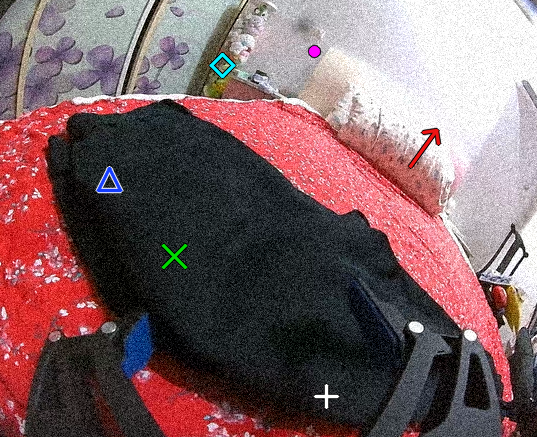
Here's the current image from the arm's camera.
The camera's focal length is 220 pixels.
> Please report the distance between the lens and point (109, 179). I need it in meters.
0.103 m.
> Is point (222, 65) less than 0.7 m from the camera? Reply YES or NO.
NO.
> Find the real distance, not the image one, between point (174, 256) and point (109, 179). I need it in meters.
0.062 m.
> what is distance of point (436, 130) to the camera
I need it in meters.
1.306 m.
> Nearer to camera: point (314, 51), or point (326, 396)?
Point (326, 396).
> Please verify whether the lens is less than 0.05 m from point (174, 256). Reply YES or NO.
NO.
